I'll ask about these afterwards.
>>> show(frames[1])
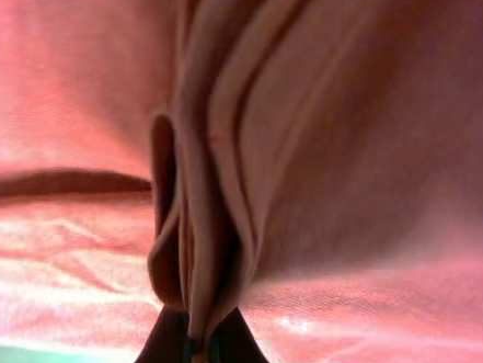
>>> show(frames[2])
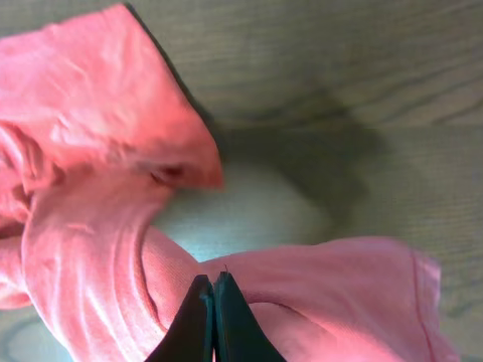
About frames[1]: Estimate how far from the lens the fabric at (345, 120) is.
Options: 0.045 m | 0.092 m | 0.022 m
0.092 m
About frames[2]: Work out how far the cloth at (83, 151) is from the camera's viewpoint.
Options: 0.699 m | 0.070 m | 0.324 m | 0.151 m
0.324 m
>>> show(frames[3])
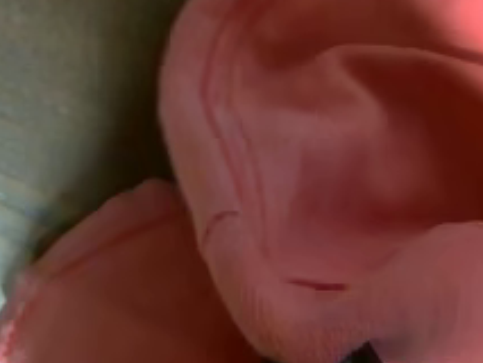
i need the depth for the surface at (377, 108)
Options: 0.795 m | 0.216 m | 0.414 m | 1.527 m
0.216 m
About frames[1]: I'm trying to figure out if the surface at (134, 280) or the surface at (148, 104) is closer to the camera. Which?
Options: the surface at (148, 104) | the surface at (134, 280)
the surface at (148, 104)
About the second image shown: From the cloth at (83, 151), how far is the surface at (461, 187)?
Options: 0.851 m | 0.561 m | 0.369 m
0.369 m
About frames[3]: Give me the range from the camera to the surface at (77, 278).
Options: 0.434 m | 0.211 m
0.211 m
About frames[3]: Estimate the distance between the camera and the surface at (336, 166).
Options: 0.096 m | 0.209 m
0.209 m
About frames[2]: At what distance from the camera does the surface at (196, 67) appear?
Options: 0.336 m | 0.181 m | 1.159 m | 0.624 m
0.336 m
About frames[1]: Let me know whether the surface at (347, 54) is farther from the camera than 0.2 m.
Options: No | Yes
No
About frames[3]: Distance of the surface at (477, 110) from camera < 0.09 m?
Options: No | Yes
No
